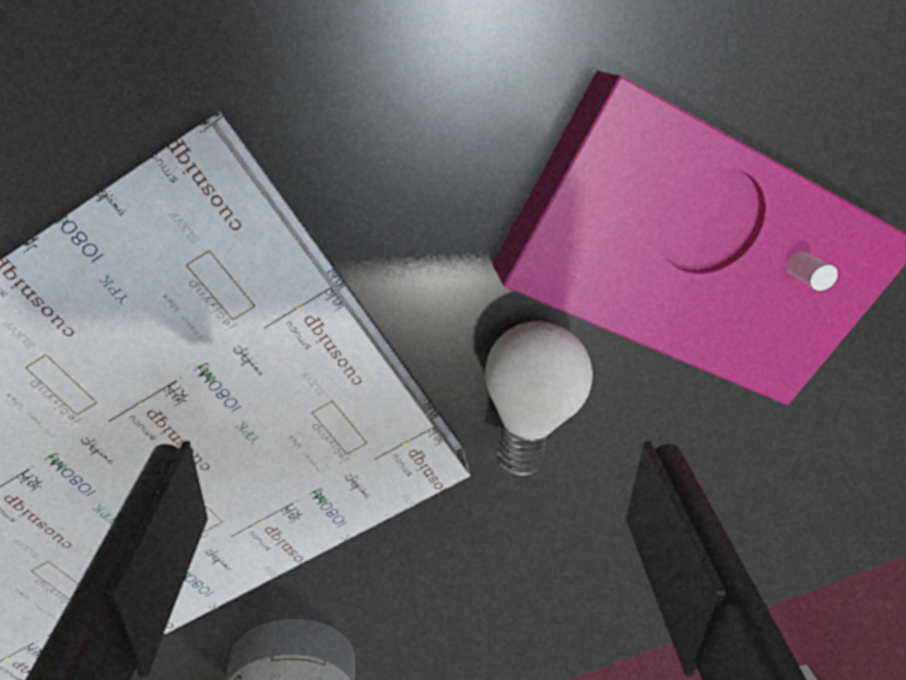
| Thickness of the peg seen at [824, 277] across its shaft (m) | 0.007 m |
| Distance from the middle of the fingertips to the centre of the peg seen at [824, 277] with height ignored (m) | 0.109 m |
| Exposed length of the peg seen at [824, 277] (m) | 0.010 m |
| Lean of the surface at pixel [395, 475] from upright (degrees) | 90° |
